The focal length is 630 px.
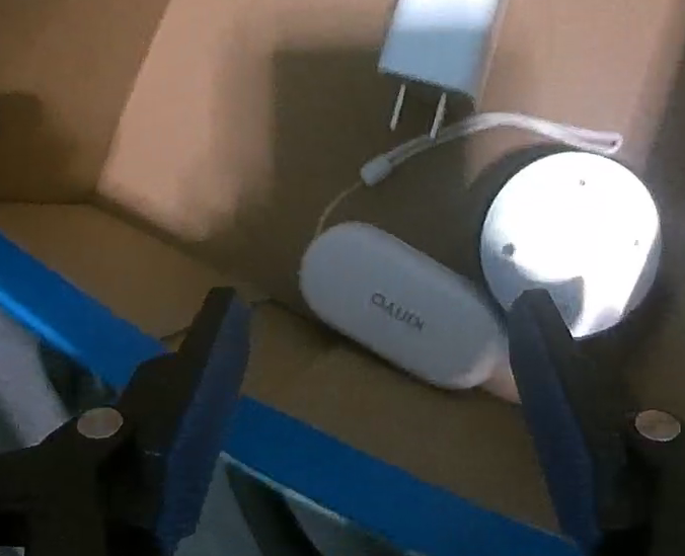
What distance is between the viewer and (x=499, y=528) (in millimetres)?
130

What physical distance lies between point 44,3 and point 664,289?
223 mm

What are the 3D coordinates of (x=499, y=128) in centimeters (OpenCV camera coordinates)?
(5.5, -5.1, 20.9)

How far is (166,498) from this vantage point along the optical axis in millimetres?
76

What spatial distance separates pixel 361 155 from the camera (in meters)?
0.223

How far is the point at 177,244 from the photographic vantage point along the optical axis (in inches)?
9.72

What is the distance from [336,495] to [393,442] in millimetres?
35

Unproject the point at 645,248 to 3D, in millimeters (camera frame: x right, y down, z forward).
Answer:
(92, -6, 175)

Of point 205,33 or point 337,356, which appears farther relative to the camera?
point 205,33

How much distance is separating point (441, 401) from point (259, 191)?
0.103 metres

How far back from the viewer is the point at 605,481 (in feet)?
0.238

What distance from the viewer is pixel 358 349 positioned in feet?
0.714

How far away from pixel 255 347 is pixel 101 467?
113 mm

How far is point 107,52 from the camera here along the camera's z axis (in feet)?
0.717

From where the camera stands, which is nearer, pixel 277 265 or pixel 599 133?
pixel 599 133

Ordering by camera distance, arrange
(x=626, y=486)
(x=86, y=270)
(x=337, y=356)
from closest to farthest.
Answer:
(x=626, y=486) → (x=86, y=270) → (x=337, y=356)

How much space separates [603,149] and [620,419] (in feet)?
0.472

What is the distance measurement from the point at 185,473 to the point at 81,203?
0.636ft

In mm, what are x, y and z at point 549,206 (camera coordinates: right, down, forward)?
(62, -20, 181)

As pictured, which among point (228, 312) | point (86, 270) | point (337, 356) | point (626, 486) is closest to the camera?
point (626, 486)

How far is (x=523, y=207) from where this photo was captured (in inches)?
7.22

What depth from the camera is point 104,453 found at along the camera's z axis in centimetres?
7.6

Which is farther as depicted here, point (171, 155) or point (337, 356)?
point (171, 155)
